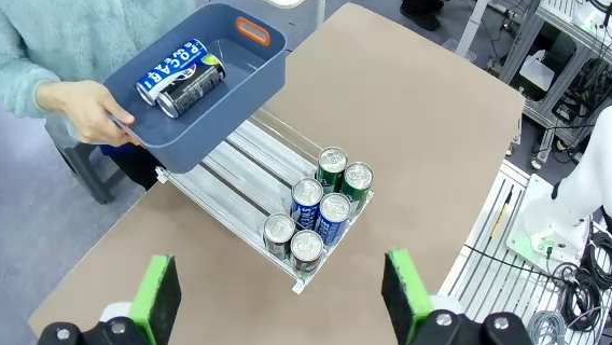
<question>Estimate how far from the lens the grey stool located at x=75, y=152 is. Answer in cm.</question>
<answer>142.6 centimeters</answer>
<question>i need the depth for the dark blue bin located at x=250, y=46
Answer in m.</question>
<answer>0.730 meters</answer>
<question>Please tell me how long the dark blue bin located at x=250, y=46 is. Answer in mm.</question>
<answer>302 millimeters</answer>
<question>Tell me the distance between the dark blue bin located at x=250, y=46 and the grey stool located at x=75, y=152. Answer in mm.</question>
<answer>1067 millimeters</answer>
